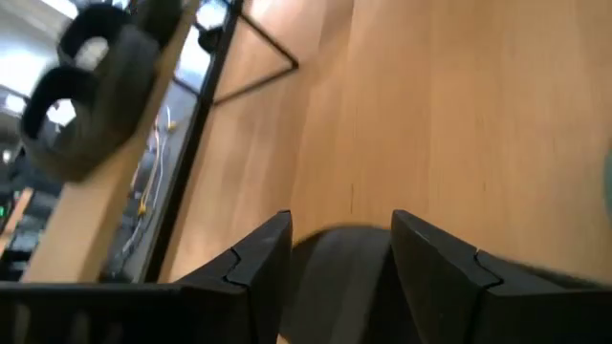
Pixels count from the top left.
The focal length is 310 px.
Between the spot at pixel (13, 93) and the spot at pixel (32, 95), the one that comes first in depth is the spot at pixel (32, 95).
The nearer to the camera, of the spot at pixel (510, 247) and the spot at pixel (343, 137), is the spot at pixel (510, 247).
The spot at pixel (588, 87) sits 18.0 cm from the camera.
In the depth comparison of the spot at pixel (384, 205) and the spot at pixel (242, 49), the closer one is the spot at pixel (384, 205).
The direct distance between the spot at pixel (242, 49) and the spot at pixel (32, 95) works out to 33.4 cm.
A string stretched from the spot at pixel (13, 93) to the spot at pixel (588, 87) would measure 342.5 cm.
